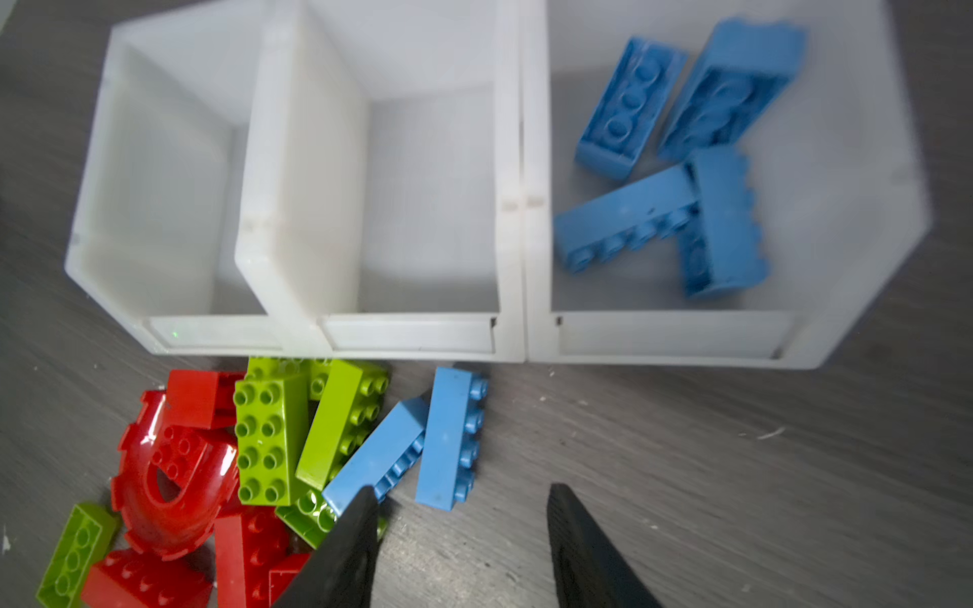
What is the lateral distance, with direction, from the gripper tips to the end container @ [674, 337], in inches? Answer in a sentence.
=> The TCP must translate sideways to align with the end container @ [674, 337], by 3.6 in to the right.
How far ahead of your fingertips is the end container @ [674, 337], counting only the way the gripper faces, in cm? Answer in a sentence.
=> The remaining forward travel before the fingers are even with the end container @ [674, 337] is 6.2 cm.
